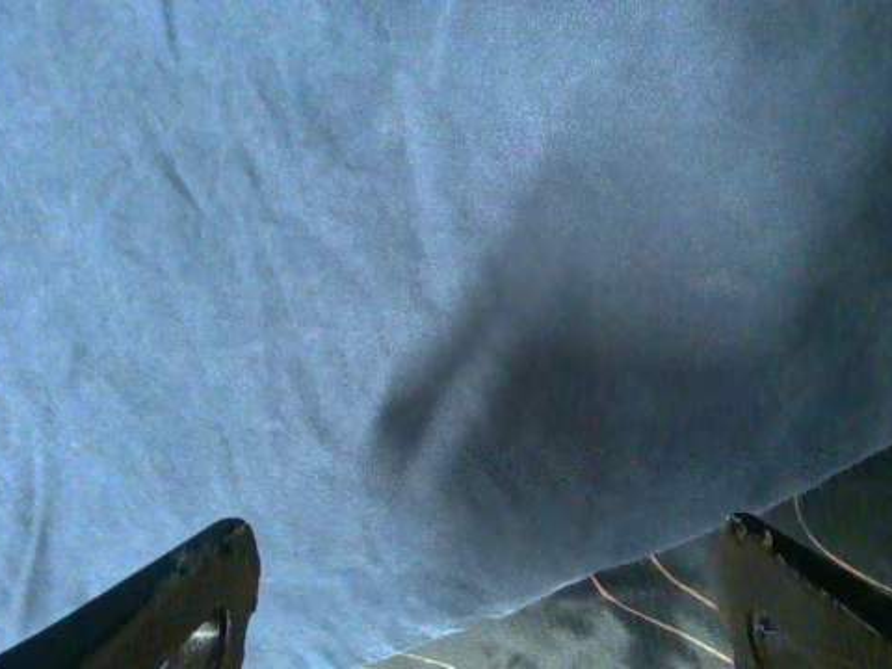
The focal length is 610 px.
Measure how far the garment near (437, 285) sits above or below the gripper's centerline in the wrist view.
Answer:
27 mm up
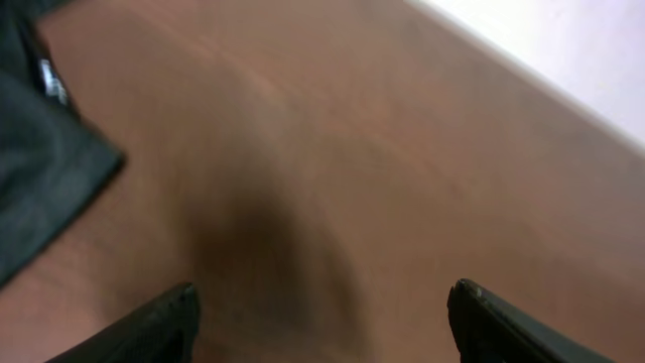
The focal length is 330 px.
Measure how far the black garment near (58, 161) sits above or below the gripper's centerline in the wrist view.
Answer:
9 mm up
